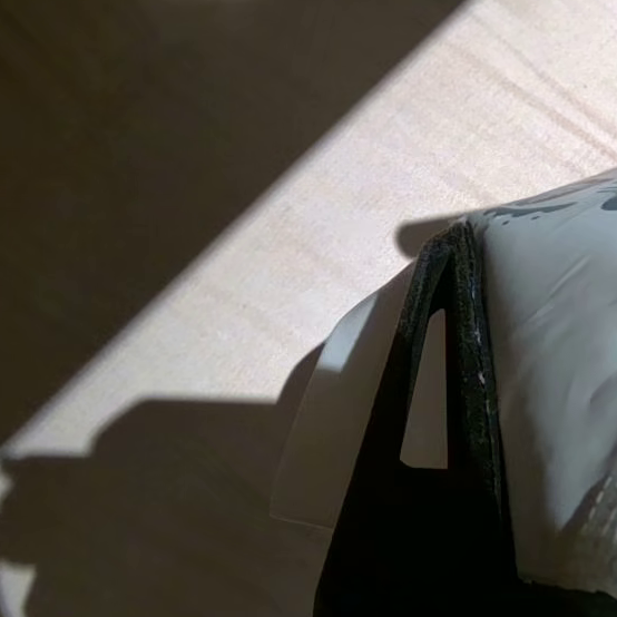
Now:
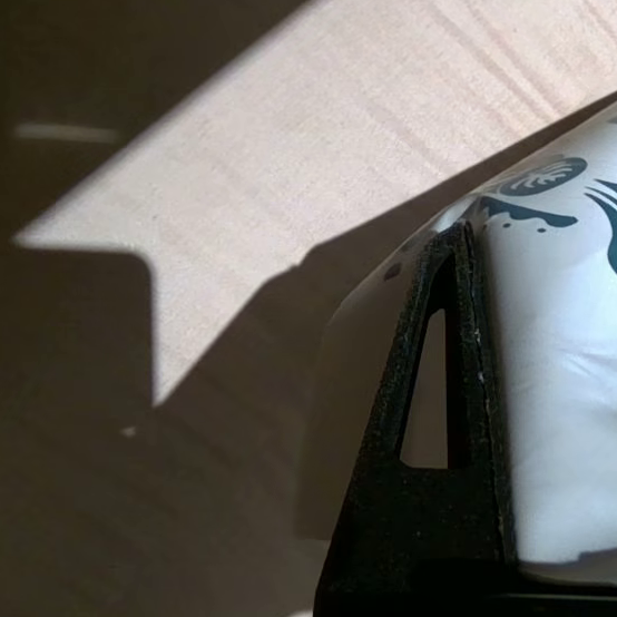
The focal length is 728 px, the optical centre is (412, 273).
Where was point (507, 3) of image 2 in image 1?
[573, 62]
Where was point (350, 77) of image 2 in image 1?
[423, 151]
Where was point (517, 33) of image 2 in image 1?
[588, 89]
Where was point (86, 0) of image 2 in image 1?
[170, 113]
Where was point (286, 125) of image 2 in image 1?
[365, 204]
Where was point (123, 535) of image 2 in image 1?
out of view
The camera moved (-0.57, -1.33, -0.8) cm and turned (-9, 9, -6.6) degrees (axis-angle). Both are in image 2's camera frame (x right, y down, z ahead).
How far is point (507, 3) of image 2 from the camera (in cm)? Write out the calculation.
In image 1: (573, 62)
Lens distortion: small
Without the rotation = (573, 62) rotated by (9, -9, 6.6) degrees = (492, -47)
Disparity in y = -47 - 3 = -50 px
Pixels from centre = -47 - 273 = -320 px
Depth = (focal length * move down - pixels from centre * move ahead) / disparity = (728 * (-1.33) - (-320) * (-0.8)) / (-50) = (-968.24 - 256) / (-50) = -1224.24 / (-50) = 24.5 cm
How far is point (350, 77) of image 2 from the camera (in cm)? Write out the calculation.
In image 1: (423, 151)
Lens distortion: small
Without the rotation = (423, 151) rotated by (9, -9, 6.6) degrees = (328, 23)
Disparity in y = 23 - 77 = -54 px
Pixels from centre = 23 - 273 = -250 px
Depth = (focal length * move down - pixels from centre * move ahead) / disparity = (728 * (-1.33) - (-250) * (-0.8)) / (-54) = (-968.24 - 200) / (-54) = -1168.24 / (-54) = 21.6 cm
